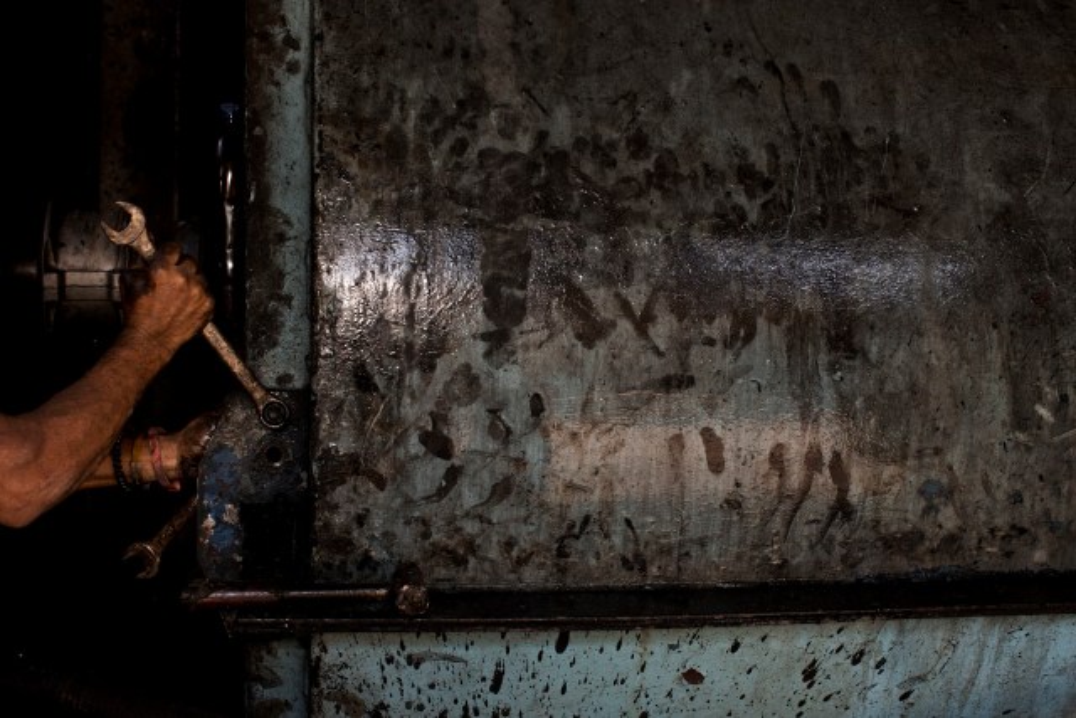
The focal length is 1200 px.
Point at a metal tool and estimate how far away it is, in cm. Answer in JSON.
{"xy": [210, 332], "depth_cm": 134.8}
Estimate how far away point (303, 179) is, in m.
1.342
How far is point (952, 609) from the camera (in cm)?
140.0
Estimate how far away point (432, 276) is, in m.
1.325
